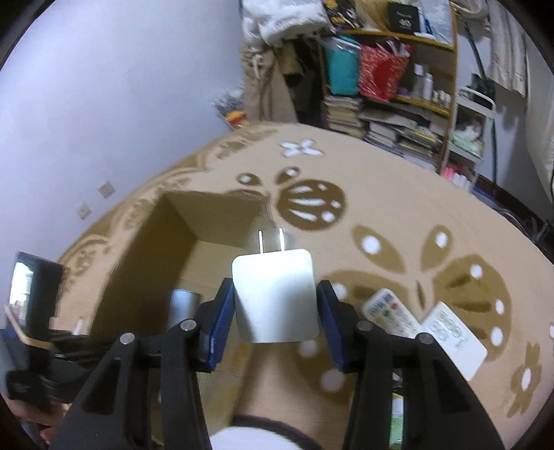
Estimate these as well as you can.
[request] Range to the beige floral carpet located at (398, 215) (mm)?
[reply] 296mm.
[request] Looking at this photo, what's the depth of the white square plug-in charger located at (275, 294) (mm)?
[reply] 106mm.
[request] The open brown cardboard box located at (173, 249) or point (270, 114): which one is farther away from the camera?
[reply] Point (270, 114).
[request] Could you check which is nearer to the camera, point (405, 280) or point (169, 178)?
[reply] Point (405, 280).
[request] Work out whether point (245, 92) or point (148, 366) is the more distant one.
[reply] Point (245, 92).
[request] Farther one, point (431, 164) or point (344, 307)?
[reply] Point (431, 164).
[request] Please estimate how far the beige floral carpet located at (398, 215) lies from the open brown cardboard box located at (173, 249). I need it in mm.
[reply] 340mm.
